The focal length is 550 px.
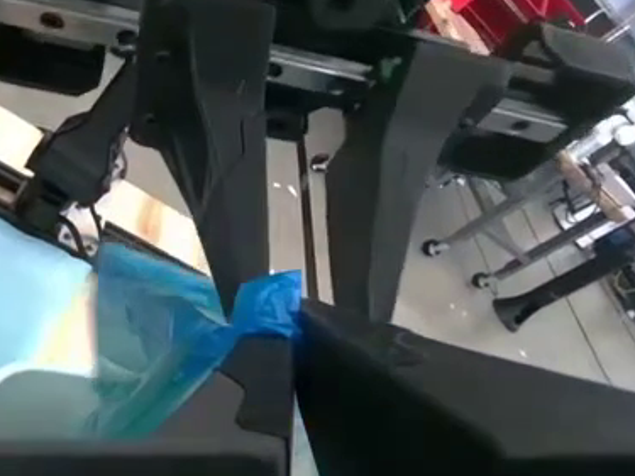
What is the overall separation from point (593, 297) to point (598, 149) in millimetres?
2793

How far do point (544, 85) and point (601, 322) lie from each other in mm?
5918

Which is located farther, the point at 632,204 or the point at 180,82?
the point at 632,204

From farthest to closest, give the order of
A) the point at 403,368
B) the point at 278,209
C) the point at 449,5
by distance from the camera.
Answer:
the point at 449,5, the point at 278,209, the point at 403,368

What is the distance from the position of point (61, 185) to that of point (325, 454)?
558 millimetres

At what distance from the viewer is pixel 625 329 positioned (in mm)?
5741

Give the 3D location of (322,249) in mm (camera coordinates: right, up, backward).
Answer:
(14, -58, -2784)

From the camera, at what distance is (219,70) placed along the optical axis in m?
0.130

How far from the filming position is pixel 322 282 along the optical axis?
103.03 inches

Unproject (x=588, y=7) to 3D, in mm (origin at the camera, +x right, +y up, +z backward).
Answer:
(2166, 1872, -4731)

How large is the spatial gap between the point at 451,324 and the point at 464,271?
76.3 centimetres

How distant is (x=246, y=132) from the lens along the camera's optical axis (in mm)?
131

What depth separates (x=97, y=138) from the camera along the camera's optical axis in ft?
1.761

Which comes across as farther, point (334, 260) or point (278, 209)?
point (278, 209)

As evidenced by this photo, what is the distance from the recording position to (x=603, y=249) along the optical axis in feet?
13.031

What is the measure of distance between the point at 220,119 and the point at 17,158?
0.661 m

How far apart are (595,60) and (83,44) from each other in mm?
150

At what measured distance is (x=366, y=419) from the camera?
0.064 m

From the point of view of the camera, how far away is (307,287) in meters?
2.494

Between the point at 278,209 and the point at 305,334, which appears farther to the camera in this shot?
the point at 278,209

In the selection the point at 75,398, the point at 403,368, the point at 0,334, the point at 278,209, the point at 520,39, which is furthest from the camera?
the point at 278,209

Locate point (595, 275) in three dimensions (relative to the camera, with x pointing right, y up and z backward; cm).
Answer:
(181.3, -24.3, -392.6)

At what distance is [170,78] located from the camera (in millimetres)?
138
